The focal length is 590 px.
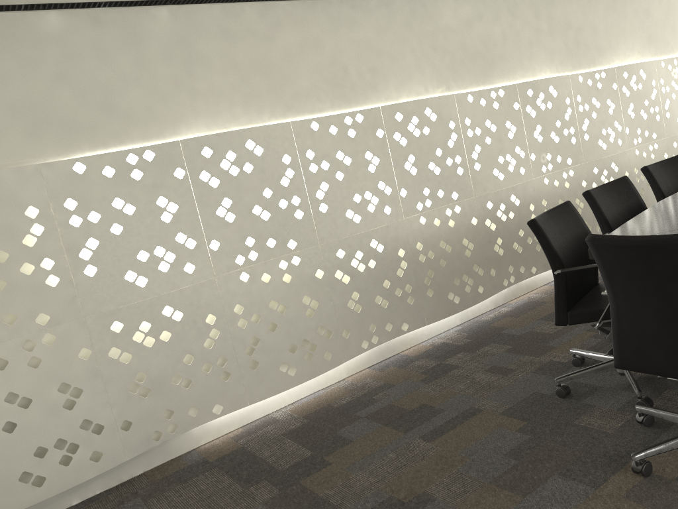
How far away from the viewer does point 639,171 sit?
15.6ft

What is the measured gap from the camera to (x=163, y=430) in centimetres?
264

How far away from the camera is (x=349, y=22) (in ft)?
10.7

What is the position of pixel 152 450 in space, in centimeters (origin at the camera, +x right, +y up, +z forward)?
(-84, -89, 266)

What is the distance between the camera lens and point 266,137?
2.90 m

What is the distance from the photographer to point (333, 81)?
321 centimetres

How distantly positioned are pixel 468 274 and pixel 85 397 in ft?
7.49

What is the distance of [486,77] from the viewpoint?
152 inches

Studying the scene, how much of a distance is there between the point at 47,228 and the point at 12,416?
2.46 feet

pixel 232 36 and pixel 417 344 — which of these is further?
pixel 417 344

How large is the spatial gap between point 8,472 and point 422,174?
252 centimetres

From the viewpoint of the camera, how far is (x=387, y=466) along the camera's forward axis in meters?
2.21

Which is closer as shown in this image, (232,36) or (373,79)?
(232,36)

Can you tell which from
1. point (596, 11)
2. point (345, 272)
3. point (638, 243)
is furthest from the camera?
point (596, 11)

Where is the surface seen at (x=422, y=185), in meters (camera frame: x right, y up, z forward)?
(0.49, 0.41, 3.49)

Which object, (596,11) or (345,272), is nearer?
(345,272)

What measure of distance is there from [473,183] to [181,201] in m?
1.89

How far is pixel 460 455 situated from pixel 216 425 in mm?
1237

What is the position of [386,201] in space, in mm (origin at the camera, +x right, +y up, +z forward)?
(268, 298, 3320)

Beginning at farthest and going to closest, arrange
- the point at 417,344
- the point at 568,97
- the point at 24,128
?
the point at 568,97 → the point at 417,344 → the point at 24,128

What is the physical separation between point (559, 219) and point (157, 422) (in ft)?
6.49

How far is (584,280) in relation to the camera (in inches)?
99.0

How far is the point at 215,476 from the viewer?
245cm
